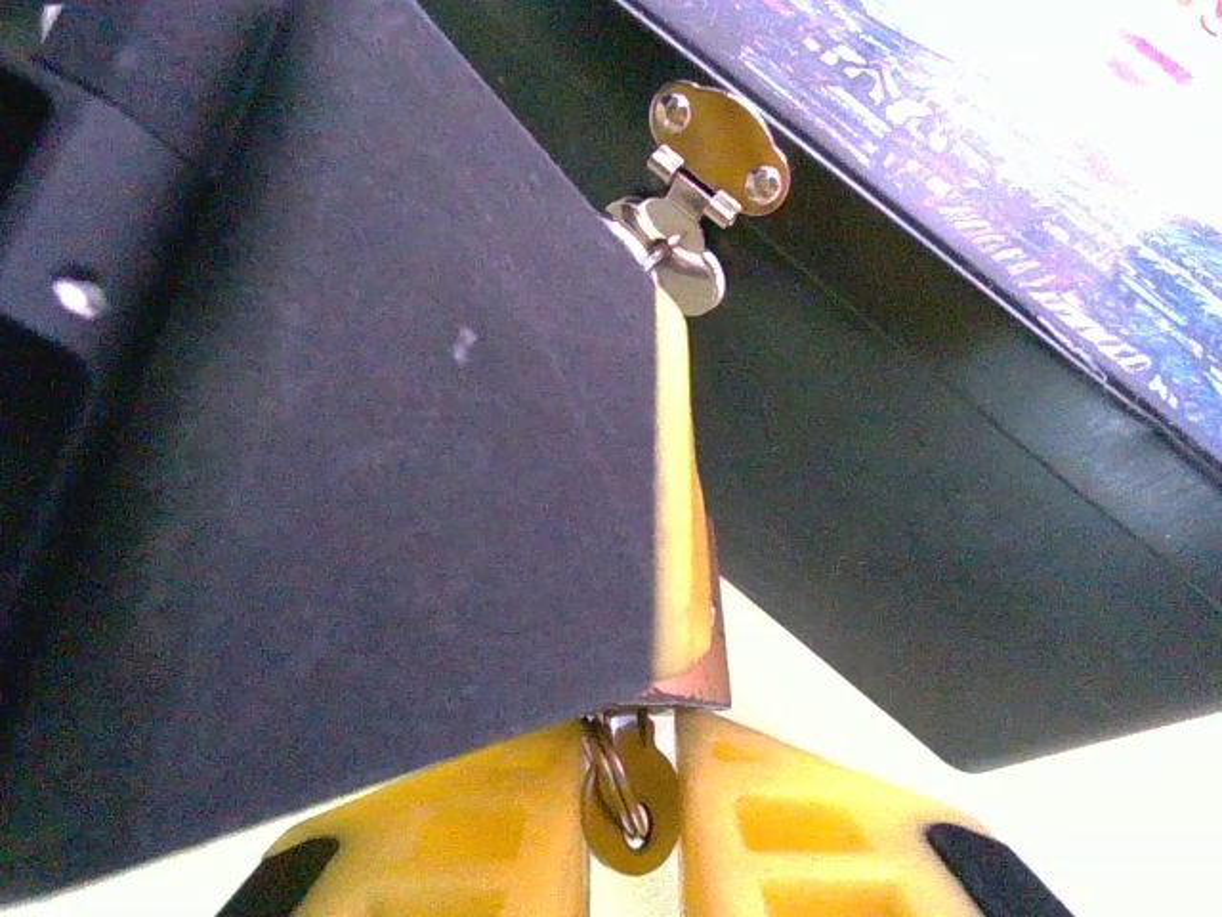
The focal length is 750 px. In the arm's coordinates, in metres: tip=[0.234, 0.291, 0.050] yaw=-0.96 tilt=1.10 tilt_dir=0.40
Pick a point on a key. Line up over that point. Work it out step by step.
Key: pixel (632, 810)
Going straight down, the gripper lands at: (630, 751)
Gap right in the image ≈ -0.004 m
Gap up in the image ≈ -0.009 m
Image right, in the arm's axes = (cos(yaw), sin(yaw)) = (cos(-0.96), sin(-0.96)) = (0.574, -0.819)
Image up, in the arm's axes = (-sin(yaw), cos(yaw)) = (0.819, 0.574)
Move = gap right × image right + gap up × image up = -0.004 × (0.574, -0.819) + (-0.009) × (0.819, 0.574) = (-0.010, -0.002) m
Target = tip + move = (0.234, 0.291) + (-0.010, -0.002) = (0.224, 0.289) m
Distance to move = √((-0.010)² + (-0.002)²) = 0.010 m
Lined up before moving (within 0.02 m)? 0.010 < 0.02, so yes
